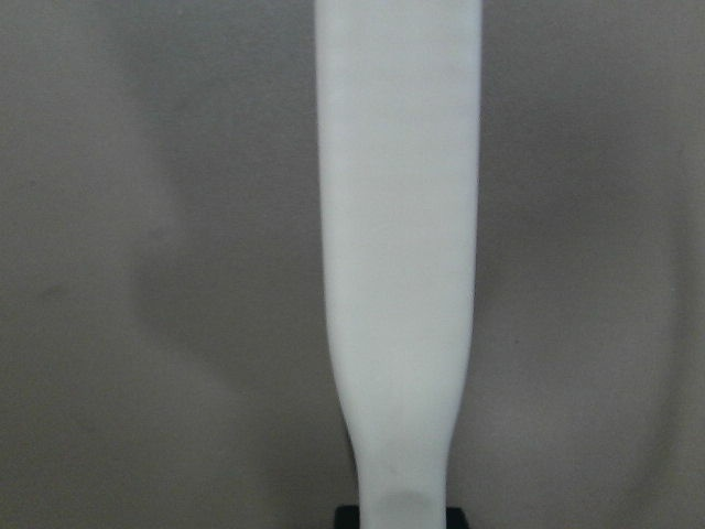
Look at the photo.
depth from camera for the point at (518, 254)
That's 7.7 inches.

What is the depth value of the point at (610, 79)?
Roughly 7.3 inches from the viewpoint.

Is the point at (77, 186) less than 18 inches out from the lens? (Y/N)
Y

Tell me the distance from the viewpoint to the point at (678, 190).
I'd say 7.5 inches.

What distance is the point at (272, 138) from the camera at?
Depth: 7.4 inches.

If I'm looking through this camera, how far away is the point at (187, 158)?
Somewhere near 7.4 inches.

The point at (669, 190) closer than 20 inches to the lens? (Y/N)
Y

